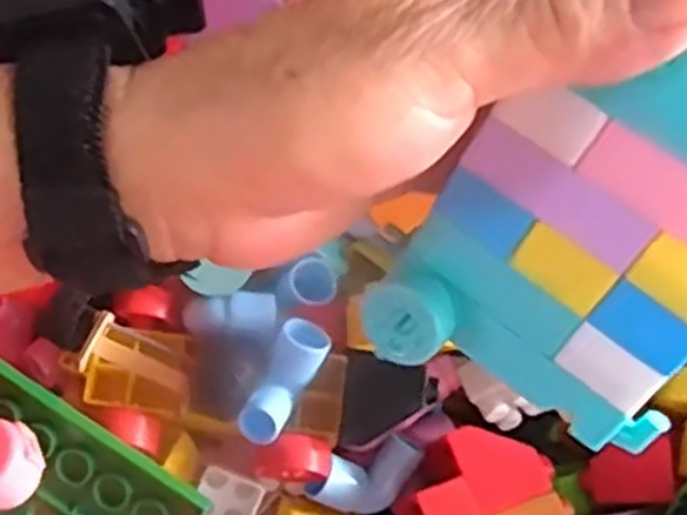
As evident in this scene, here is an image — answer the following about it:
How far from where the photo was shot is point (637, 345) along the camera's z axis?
0.236 m

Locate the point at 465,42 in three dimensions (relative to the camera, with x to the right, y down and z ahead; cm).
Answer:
(2.3, -4.2, 19.7)

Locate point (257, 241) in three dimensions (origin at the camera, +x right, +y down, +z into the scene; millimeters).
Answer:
(-21, -4, 221)

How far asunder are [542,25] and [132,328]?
0.205 m

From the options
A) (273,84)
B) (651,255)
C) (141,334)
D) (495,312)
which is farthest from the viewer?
(141,334)

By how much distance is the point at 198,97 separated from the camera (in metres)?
0.197

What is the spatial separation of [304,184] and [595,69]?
62 millimetres

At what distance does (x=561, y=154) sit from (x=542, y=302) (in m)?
0.039

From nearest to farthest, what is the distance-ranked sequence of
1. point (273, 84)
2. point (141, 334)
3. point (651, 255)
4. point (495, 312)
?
point (273, 84)
point (651, 255)
point (495, 312)
point (141, 334)

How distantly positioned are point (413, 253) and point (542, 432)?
0.546ft

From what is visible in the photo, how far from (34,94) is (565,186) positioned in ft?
0.405

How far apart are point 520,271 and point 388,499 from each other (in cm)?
14.9

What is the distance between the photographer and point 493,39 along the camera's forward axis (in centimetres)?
19.7

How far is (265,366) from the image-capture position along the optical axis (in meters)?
0.336

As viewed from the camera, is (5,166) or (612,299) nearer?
(5,166)

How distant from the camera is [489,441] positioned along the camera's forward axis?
34.3 cm

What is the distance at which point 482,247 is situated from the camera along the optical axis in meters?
0.245

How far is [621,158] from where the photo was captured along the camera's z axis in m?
0.223

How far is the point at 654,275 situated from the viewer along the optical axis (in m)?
0.228

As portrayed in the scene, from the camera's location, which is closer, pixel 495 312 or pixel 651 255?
pixel 651 255

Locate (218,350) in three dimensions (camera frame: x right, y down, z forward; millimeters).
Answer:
(-47, 35, 342)

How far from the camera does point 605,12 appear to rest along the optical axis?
0.197 meters
